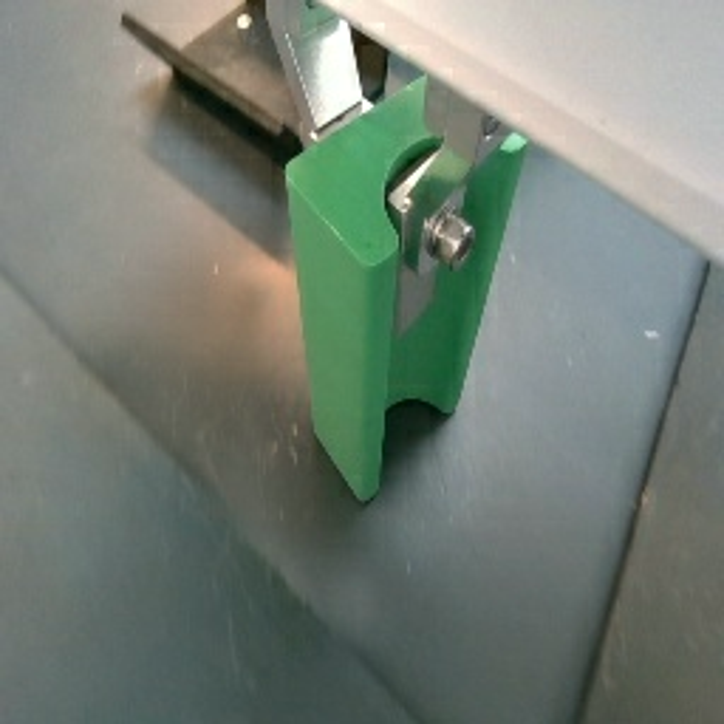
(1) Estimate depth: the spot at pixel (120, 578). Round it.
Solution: Roughly 13 centimetres from the viewpoint.
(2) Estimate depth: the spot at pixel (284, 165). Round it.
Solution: Roughly 26 centimetres from the viewpoint.
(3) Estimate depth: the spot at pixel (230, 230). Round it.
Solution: Roughly 24 centimetres from the viewpoint.
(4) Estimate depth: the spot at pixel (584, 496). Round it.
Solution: Roughly 19 centimetres from the viewpoint.
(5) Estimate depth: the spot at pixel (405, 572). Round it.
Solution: Roughly 17 centimetres from the viewpoint.
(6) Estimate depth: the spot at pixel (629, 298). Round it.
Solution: Roughly 23 centimetres from the viewpoint.
